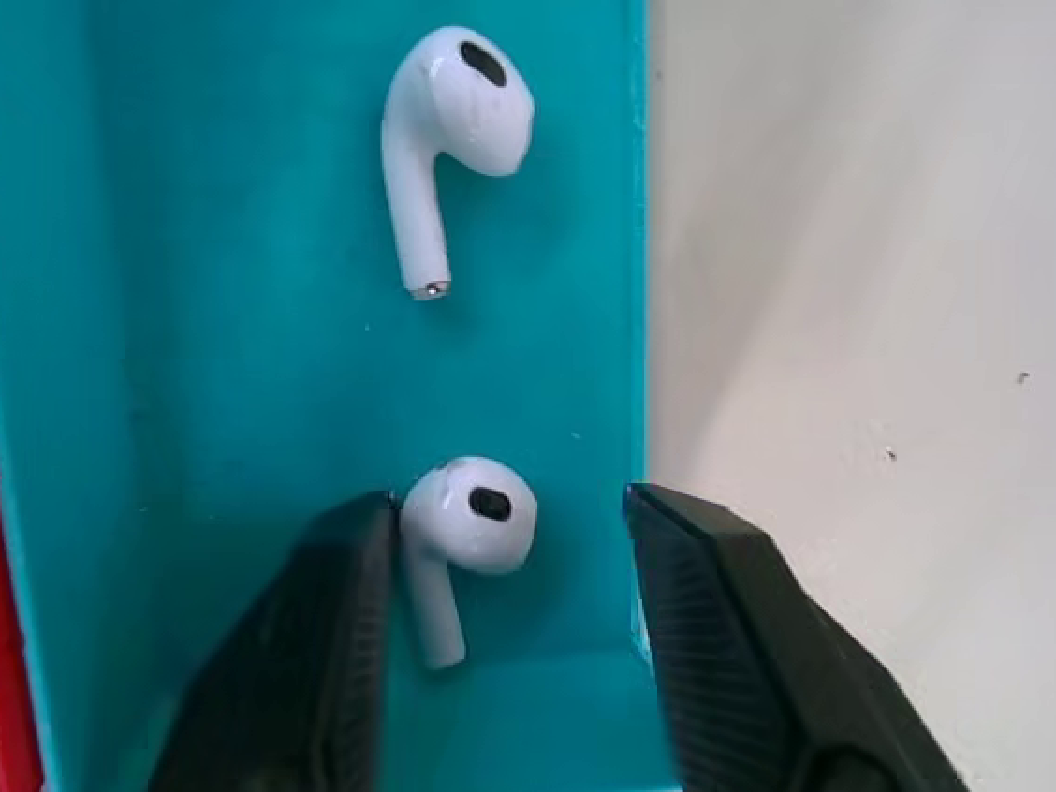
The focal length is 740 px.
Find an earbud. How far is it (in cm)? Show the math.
Pixel: (459, 102)
Opposite edges: (393, 232), (497, 47)
Size in the image = √((497 − 393)² + (232 − 47)²) = 212 px
Actual size ≈ 2.9 cm
Depth = focal length × actual size / size in the image = 740 × 2.9 / 212 = 10.1 cm
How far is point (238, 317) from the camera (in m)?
0.11
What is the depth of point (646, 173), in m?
0.12
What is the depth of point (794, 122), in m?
0.13
